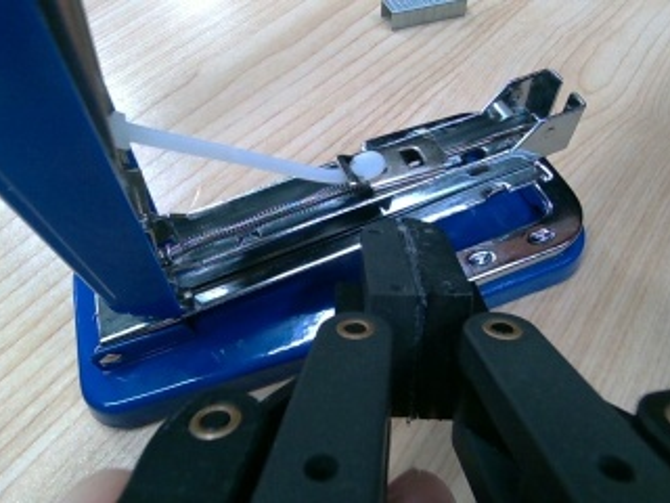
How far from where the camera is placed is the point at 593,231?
0.131m

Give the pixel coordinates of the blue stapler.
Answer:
(325, 309)

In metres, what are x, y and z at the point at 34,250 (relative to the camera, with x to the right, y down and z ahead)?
(-0.089, 0.000, 0.138)

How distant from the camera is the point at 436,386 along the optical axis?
0.071 meters

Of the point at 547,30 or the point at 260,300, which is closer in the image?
the point at 260,300

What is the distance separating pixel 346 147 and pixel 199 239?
0.073 metres

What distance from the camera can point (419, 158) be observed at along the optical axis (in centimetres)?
11.0

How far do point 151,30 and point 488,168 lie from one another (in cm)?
17.0

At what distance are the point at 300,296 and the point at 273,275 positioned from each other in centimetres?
1.1

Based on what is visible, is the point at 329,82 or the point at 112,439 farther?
the point at 329,82

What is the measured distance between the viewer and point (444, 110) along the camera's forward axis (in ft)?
0.541

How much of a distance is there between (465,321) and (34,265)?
0.127 meters

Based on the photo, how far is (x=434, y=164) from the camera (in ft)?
0.355

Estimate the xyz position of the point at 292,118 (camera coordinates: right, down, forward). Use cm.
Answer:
(-1.5, -4.8, 16.6)

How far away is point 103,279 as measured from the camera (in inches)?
3.31

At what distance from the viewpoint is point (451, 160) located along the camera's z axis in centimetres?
10.9

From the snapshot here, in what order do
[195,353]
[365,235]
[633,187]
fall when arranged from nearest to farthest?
[365,235]
[195,353]
[633,187]

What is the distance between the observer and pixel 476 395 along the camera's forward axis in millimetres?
62
